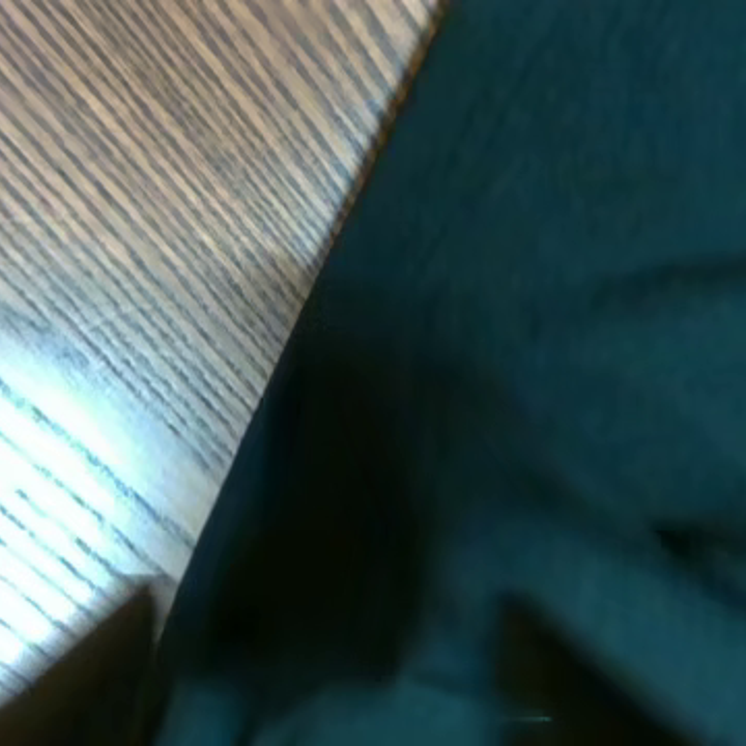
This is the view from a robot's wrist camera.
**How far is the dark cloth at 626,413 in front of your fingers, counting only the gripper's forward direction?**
Roughly 5.8 centimeters.

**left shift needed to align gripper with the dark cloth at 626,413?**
No.

